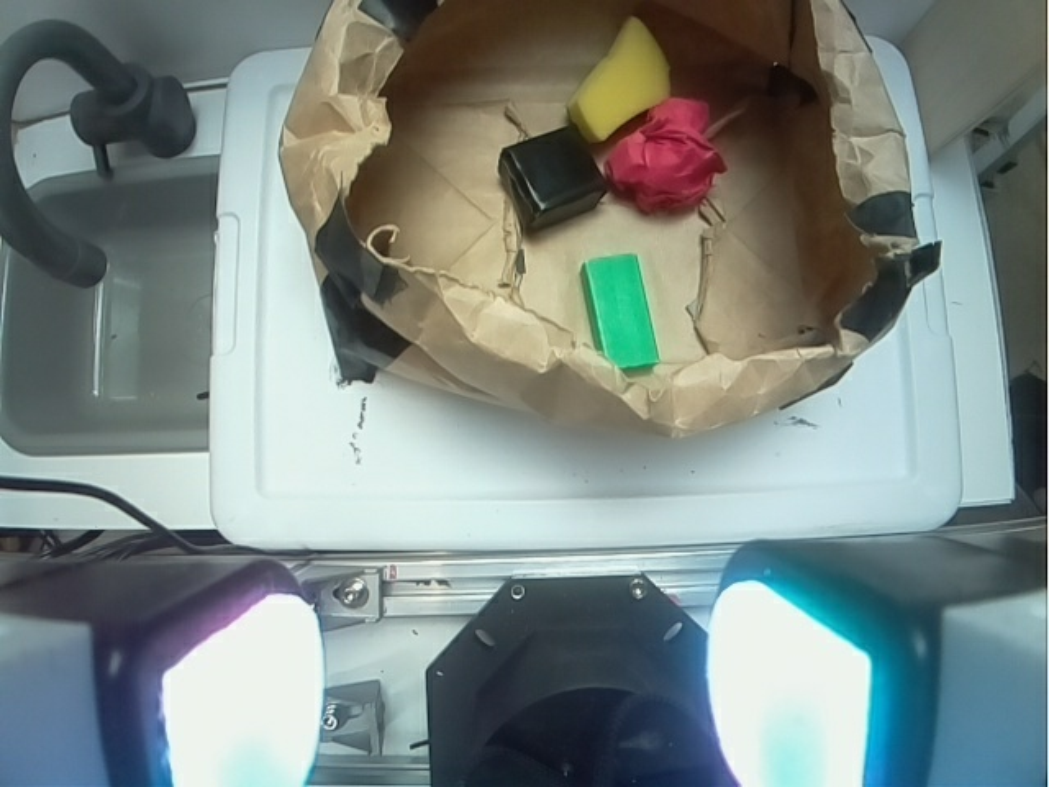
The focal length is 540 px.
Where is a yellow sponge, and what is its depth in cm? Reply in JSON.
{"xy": [622, 81], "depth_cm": 27.7}
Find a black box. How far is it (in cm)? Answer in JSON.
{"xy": [551, 176], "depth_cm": 27.9}
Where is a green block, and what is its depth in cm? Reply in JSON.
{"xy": [622, 307], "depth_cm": 28.5}
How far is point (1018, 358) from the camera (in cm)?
28.7
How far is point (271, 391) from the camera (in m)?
0.295
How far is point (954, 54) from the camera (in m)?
0.261
